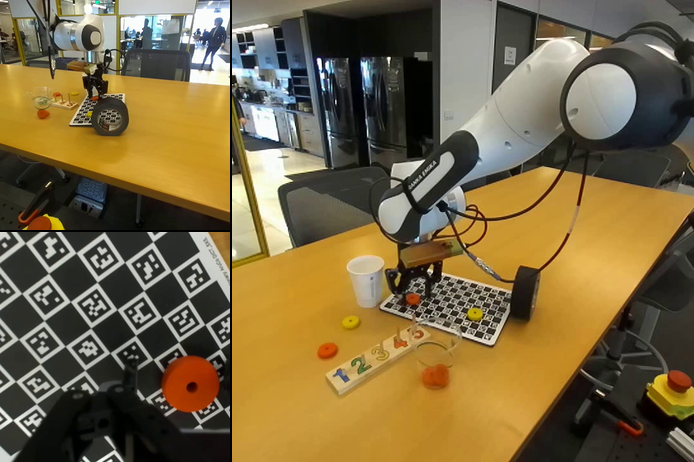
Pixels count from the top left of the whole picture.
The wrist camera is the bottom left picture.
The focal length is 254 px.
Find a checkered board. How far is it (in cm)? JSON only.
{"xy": [47, 342], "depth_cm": 15.7}
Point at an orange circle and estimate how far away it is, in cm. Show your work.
Pixel: (190, 384)
Edges: (162, 384), (219, 384)
Size in pixels = 219 - 162 = 57 px
Actual size: about 3.6 cm
Depth = focal length * actual size / size in pixels = 254 * 3.6 / 57 = 16.0 cm
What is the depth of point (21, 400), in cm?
16.6
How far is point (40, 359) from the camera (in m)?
0.16
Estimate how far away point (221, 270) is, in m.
0.15
